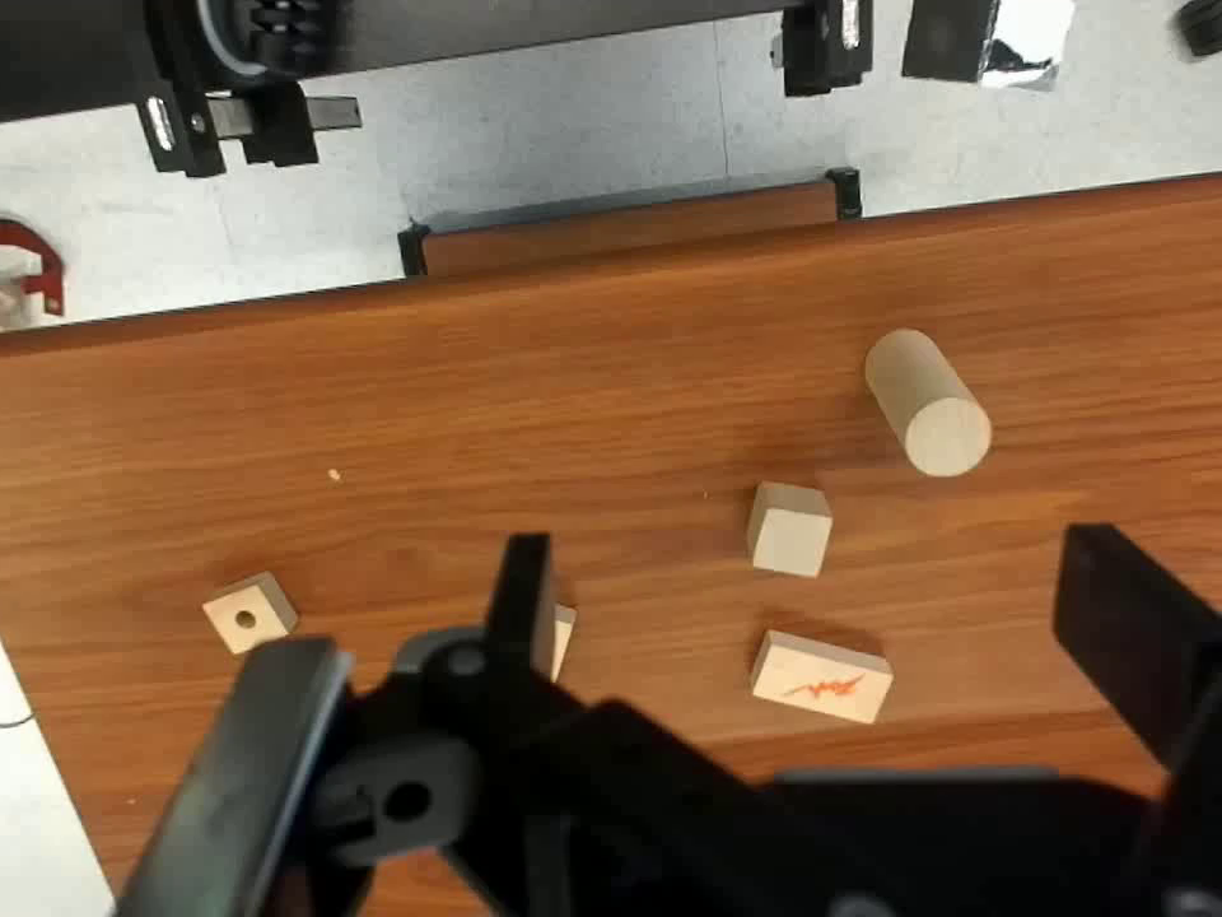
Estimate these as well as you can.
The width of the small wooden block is thirty-five millimetres.
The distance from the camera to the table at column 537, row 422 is four hundred eight millimetres.
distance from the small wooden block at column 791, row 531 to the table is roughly one hundred twenty millimetres
